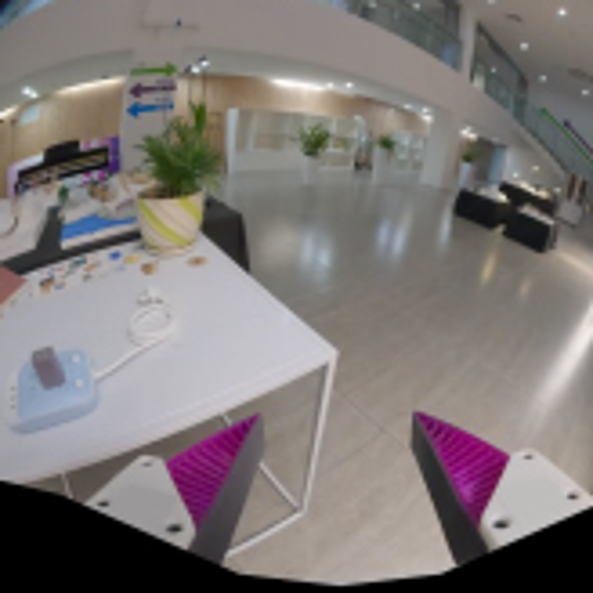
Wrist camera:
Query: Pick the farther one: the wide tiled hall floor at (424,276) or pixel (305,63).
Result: pixel (305,63)
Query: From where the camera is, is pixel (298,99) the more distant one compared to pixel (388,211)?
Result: yes
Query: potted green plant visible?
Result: yes
